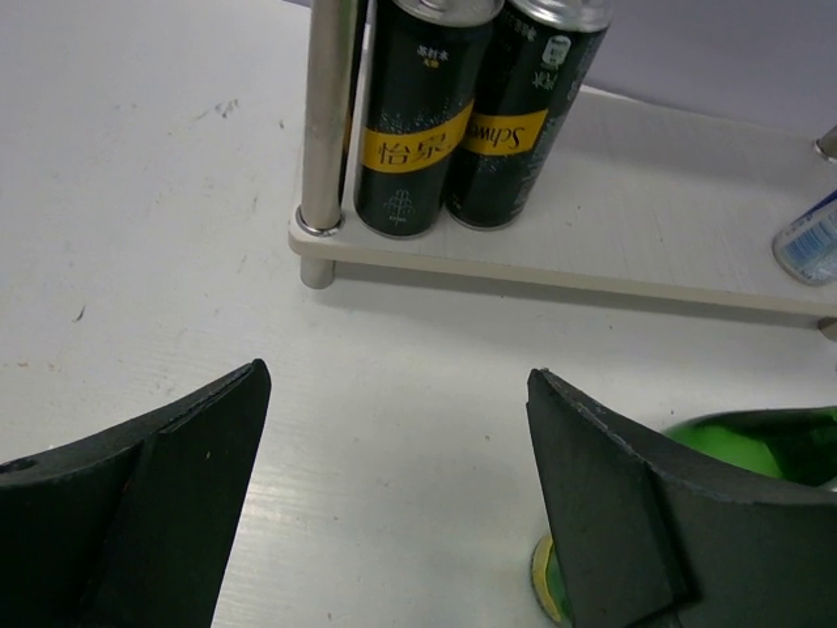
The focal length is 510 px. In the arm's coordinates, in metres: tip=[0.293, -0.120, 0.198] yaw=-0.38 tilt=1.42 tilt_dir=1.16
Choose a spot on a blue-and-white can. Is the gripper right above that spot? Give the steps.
Blue-and-white can: pixel (806, 242)
Going straight down, the gripper lands at: (333, 500)
Error right in the image ~ 0.312 m
Error up in the image ~ 0.178 m
Image right, in the arm's axes = (cos(yaw), sin(yaw)) = (cos(-0.38), sin(-0.38)) = (0.929, -0.371)
Image up, in the arm's axes = (-sin(yaw), cos(yaw)) = (0.371, 0.929)
Move = error right * image right + error up * image up = 0.312 * (0.929, -0.371) + 0.178 * (0.371, 0.929) = (0.356, 0.050) m
Goal = tip + move = (0.293, -0.120) + (0.356, 0.050) = (0.649, -0.070) m
Length of the move = sqrt(0.356**2 + 0.050**2) = 0.359 m
Lined up (within 0.02 m)? 0.359 >= 0.02, so no
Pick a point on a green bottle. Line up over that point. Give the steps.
Green bottle: pixel (789, 445)
Going straight down, the gripper lands at: (333, 500)
Error right in the image ~ 0.189 m
Error up in the image ~ 0.009 m
Image right, in the arm's axes = (cos(yaw), sin(yaw)) = (cos(-0.38), sin(-0.38)) = (0.929, -0.371)
Image up, in the arm's axes = (-sin(yaw), cos(yaw)) = (0.371, 0.929)
Move = error right * image right + error up * image up = 0.189 * (0.929, -0.371) + 0.009 * (0.371, 0.929) = (0.179, -0.062) m
Goal = tip + move = (0.293, -0.120) + (0.179, -0.062) = (0.472, -0.182) m
Length of the move = sqrt(0.179**2 + (-0.062)**2) = 0.189 m
Already lined up (within 0.02 m)? 0.189 >= 0.02, so no
